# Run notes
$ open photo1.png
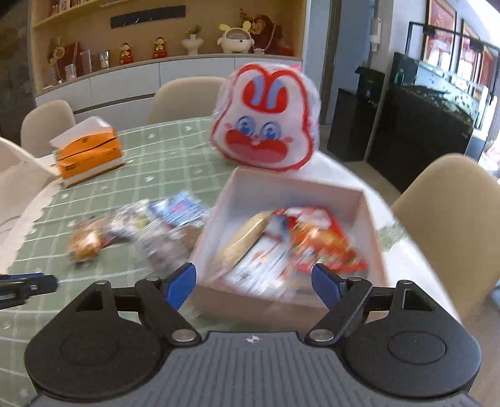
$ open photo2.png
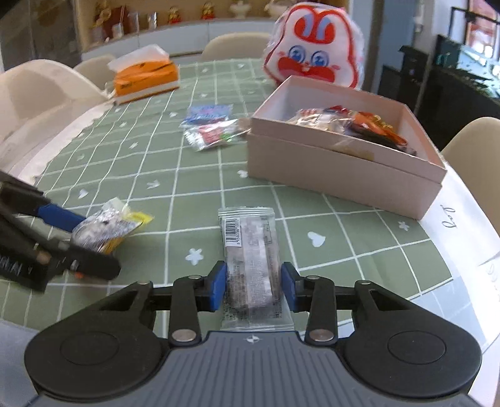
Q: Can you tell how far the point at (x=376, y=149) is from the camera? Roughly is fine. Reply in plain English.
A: The camera is separated from the point at (x=376, y=149) by 18 cm.
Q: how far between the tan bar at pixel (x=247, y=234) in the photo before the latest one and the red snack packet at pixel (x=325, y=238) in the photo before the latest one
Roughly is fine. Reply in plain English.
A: The tan bar at pixel (x=247, y=234) in the photo before the latest one and the red snack packet at pixel (x=325, y=238) in the photo before the latest one are 10 cm apart.
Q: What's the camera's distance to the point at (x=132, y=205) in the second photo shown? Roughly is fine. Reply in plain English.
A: The range from the camera to the point at (x=132, y=205) in the second photo shown is 22 cm.
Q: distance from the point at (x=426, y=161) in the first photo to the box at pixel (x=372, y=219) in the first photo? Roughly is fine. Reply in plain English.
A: The 3D distance between the point at (x=426, y=161) in the first photo and the box at pixel (x=372, y=219) in the first photo comes to 191 cm.
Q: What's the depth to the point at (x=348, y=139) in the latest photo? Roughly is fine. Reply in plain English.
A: The distance between the lens and the point at (x=348, y=139) in the latest photo is 18 cm.
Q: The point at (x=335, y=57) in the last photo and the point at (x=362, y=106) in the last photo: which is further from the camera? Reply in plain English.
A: Of the point at (x=335, y=57) in the last photo and the point at (x=362, y=106) in the last photo, the one farther from the camera is the point at (x=335, y=57) in the last photo.
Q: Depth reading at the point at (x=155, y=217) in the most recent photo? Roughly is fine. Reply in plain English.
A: Relative to the camera, the point at (x=155, y=217) in the most recent photo sits at a depth of 21 cm.
